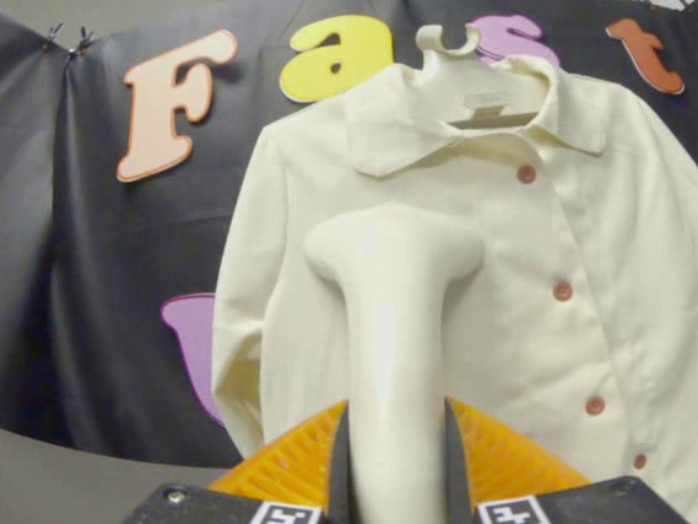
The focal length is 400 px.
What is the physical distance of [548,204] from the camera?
25.7cm

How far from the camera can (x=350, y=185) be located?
0.274m

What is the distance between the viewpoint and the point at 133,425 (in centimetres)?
62.2

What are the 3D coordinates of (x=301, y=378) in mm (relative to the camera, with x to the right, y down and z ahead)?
(-30, 81, 234)

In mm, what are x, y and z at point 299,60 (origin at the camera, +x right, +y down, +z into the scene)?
(-111, -452, 701)

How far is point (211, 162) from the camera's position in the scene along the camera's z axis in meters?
0.674

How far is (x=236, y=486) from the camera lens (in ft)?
0.287

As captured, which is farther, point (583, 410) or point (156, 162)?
point (156, 162)

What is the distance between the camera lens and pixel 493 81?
307 mm

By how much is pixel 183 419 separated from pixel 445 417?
66.3 cm

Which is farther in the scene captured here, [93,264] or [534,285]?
[93,264]

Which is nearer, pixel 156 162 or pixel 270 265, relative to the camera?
pixel 270 265

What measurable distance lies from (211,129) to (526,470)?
0.754 meters

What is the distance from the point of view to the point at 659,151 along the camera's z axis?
279 mm

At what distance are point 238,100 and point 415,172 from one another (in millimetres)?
570

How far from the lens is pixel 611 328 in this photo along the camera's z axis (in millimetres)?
233

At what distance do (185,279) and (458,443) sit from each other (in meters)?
0.631
